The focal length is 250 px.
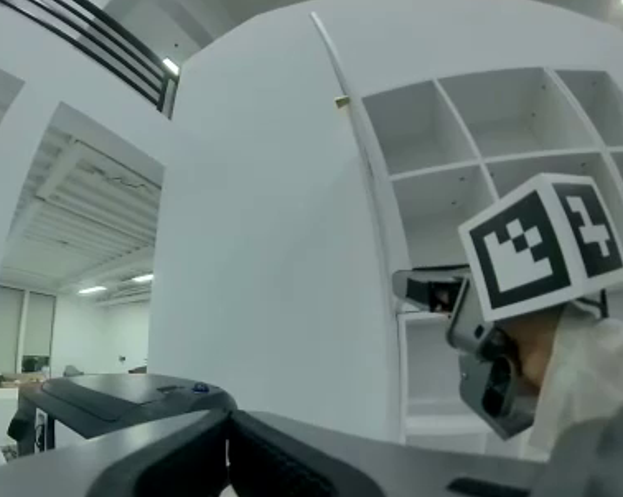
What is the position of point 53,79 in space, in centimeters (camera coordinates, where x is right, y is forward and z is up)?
(-118.6, 72.2, 96.6)

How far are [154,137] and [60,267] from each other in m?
3.759

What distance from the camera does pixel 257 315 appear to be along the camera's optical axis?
0.932 metres

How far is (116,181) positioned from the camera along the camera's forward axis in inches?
68.98

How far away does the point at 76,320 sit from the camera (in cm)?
398.6

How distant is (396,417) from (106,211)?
9.433 feet

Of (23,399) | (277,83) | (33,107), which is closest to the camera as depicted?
(23,399)

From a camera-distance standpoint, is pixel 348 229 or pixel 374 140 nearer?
pixel 374 140

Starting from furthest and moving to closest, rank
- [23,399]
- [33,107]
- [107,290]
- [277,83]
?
[107,290] → [277,83] → [33,107] → [23,399]

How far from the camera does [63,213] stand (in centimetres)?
169.5

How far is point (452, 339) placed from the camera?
0.182 metres

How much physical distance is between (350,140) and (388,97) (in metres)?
0.284

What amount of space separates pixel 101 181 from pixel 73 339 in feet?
16.603

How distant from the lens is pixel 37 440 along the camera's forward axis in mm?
238

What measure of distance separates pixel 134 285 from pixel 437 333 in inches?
194.67

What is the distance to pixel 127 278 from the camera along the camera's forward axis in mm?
3660

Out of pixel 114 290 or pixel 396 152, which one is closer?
pixel 396 152

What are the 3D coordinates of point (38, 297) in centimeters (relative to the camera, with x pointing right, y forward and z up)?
(-592.4, 328.4, -89.8)

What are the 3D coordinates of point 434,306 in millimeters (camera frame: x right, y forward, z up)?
(112, 224, -49)

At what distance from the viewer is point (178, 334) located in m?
1.013

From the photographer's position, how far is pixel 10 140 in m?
0.522

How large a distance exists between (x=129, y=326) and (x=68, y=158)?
15.093ft
